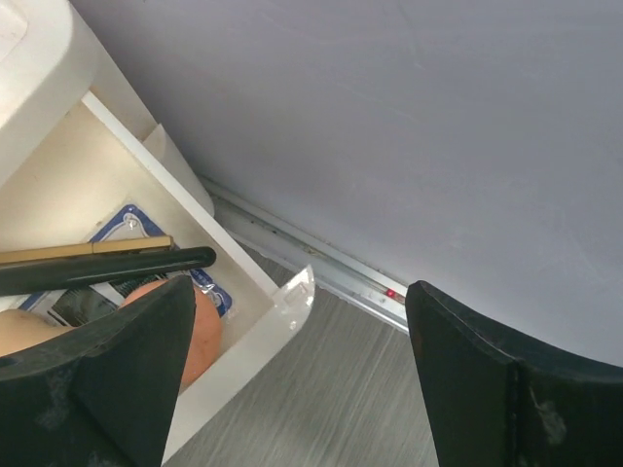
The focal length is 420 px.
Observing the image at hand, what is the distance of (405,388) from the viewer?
0.368 m

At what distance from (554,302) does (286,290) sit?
0.620ft

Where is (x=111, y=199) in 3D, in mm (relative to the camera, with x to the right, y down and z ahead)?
(-112, -19, 235)

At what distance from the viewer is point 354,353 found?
37.4 cm

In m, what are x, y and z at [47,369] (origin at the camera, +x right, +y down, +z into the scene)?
(-0.044, 0.023, 0.069)

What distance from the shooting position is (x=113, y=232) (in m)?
0.231

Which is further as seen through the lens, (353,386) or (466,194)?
(353,386)

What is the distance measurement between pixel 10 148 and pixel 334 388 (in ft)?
0.981

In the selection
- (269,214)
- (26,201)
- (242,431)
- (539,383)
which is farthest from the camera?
(269,214)

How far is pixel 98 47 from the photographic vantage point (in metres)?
0.184

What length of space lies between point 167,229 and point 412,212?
0.141 m

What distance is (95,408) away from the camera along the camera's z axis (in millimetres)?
79

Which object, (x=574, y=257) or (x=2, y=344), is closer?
(x=2, y=344)

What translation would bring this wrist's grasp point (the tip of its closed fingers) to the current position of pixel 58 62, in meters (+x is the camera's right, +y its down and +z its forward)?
(-0.094, -0.087, 0.013)

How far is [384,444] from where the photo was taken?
0.358 m

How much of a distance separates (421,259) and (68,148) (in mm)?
245

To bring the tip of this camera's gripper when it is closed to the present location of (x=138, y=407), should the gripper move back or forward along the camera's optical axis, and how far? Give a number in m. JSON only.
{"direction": "back", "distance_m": 0.049}

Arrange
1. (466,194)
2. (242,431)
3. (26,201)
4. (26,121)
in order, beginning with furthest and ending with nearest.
(242,431), (26,201), (466,194), (26,121)

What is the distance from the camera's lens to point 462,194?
0.670ft

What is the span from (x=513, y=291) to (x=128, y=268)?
9.55 inches

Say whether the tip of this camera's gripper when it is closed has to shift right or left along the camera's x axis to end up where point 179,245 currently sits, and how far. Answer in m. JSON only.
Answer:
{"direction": "left", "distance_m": 0.069}

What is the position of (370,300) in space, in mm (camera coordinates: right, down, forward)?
(57, 65, 411)

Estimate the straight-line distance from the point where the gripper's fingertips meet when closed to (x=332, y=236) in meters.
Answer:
0.239

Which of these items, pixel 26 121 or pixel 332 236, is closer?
pixel 26 121

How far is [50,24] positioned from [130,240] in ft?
0.345

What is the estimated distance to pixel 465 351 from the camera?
9.5 cm

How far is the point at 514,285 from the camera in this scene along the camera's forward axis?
27.3cm
